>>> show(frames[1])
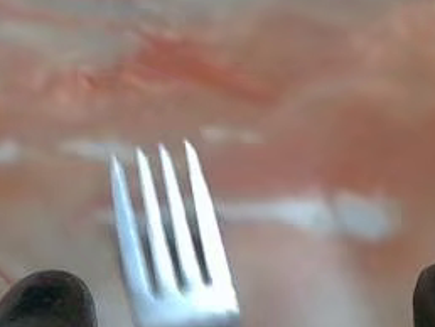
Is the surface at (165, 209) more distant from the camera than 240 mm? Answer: No.
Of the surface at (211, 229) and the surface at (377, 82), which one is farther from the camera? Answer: surface at (377, 82)
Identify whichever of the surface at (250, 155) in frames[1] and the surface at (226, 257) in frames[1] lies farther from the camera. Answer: surface at (250, 155) in frames[1]
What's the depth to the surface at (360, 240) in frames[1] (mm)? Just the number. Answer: 164
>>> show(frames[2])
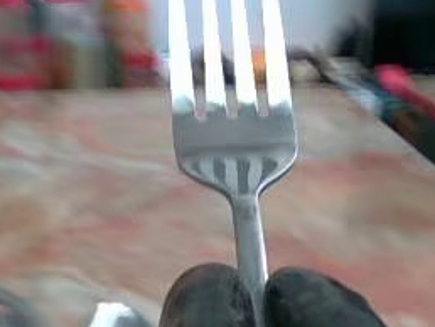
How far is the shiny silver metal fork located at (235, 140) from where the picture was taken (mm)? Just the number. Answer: 129
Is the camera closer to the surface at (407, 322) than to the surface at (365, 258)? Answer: Yes.
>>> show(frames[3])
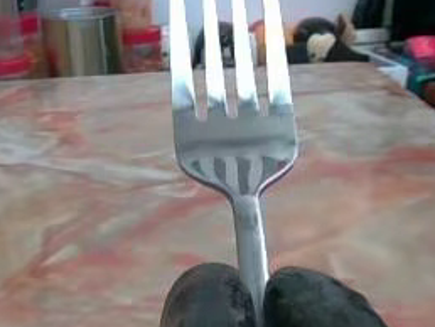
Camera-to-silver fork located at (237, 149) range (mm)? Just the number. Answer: 129
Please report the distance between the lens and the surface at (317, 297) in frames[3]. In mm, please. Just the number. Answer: 80
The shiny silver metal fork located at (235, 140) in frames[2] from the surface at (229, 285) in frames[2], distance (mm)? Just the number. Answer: 48
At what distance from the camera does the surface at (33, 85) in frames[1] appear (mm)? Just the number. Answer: 205
